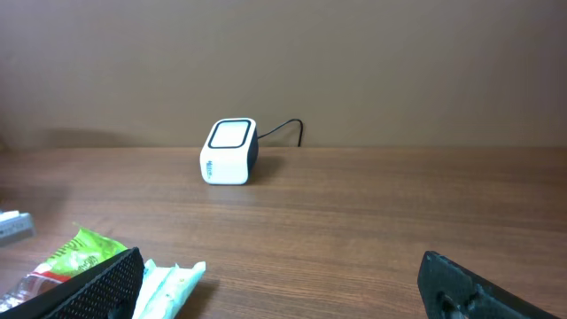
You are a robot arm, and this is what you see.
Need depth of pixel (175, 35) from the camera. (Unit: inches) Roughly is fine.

Roughly 23 in

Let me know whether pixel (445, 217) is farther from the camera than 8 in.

Yes

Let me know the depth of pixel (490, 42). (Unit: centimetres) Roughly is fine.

Roughly 48 cm

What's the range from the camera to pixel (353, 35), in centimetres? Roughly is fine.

Roughly 52 cm

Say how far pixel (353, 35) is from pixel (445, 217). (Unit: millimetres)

Roughly 347 mm

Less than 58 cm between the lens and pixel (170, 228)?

Yes

